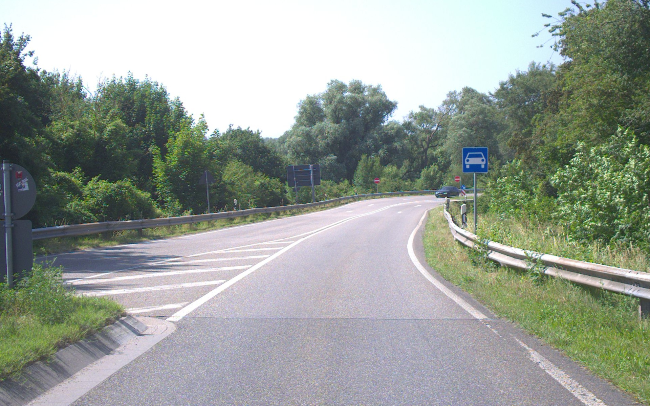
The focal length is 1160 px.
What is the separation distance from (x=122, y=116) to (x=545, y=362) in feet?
175

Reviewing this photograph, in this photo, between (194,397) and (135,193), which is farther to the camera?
(135,193)

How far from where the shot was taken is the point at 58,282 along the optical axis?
469 inches

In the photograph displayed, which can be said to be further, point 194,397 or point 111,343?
point 111,343

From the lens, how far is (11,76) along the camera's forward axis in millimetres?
36937

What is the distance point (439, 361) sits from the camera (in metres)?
10.4

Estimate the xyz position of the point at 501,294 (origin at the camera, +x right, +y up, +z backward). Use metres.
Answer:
(2.43, -1.29, -15.79)

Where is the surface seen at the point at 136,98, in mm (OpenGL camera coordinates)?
(-11841, 6359, -73652)

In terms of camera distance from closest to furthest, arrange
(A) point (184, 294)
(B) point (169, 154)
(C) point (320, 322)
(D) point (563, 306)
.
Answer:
(C) point (320, 322) → (D) point (563, 306) → (A) point (184, 294) → (B) point (169, 154)

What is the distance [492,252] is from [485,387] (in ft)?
40.5

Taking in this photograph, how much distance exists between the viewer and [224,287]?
18.0 meters

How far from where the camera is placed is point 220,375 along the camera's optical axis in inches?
370

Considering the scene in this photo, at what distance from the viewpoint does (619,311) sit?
487 inches

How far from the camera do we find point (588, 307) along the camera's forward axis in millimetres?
14192

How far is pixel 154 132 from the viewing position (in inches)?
2858

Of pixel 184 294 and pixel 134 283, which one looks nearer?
pixel 184 294

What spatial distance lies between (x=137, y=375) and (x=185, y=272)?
38.8 feet

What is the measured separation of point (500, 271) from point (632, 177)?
21.3ft

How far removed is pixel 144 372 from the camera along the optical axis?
9.49m

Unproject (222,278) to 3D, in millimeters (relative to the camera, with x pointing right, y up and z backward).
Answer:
(-1695, -1341, -19551)

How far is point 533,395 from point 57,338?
13.1 feet

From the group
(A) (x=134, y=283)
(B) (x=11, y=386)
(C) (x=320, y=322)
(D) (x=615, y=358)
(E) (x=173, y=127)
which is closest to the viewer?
(B) (x=11, y=386)

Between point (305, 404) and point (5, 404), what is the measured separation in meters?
2.05
